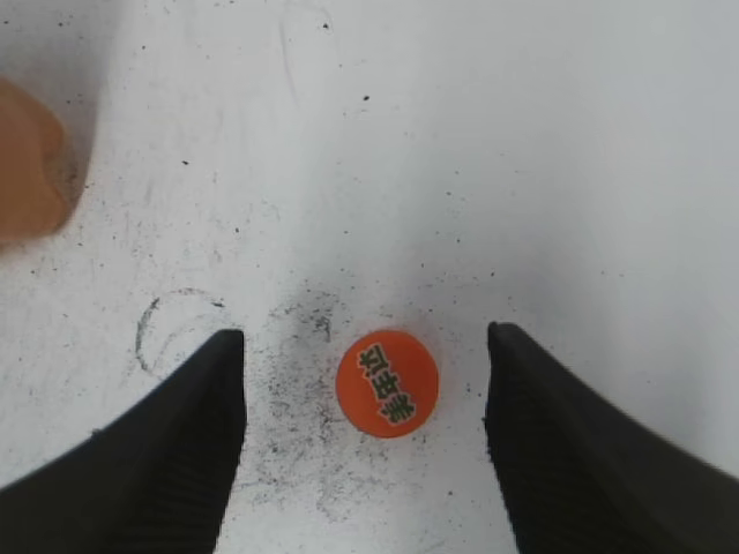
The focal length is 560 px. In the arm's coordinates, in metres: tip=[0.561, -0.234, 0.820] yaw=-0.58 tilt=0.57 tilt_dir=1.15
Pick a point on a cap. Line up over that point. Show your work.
Cap: pixel (387, 384)
Spot straight below the gripper: (377, 365)
Error right in the image: about 0.003 m
Error up in the image: about -0.004 m
Image right, in the arm's axes = (cos(yaw), sin(yaw)) = (cos(-0.58), sin(-0.58)) = (0.836, -0.548)
Image up, in the arm's axes = (-sin(yaw), cos(yaw)) = (0.548, 0.836)
Move = error right * image right + error up * image up = 0.003 * (0.836, -0.548) + (-0.004) * (0.548, 0.836) = (0.000, -0.005) m
Target = tip + move = (0.561, -0.234) + (0.000, -0.005) = (0.561, -0.239) m
Distance to move = sqrt(0.000^2 + (-0.005)^2) = 0.005 m
Lined up to begin with (within 0.02 m)? 0.005 < 0.02, so yes
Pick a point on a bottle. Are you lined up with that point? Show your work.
Bottle: pixel (29, 173)
Spot straight below the gripper: (377, 365)
Error right in the image: about -0.093 m
Error up in the image: about 0.053 m
Image right, in the arm's axes = (cos(yaw), sin(yaw)) = (cos(-0.58), sin(-0.58)) = (0.836, -0.548)
Image up, in the arm's axes = (-sin(yaw), cos(yaw)) = (0.548, 0.836)
Move = error right * image right + error up * image up = -0.093 * (0.836, -0.548) + 0.053 * (0.548, 0.836) = (-0.049, 0.095) m
Target = tip + move = (0.561, -0.234) + (-0.049, 0.095) = (0.512, -0.139) m
Distance to move = sqrt((-0.049)^2 + 0.095^2) = 0.107 m
Lined up (within 0.02 m)? 0.107 >= 0.02, so no
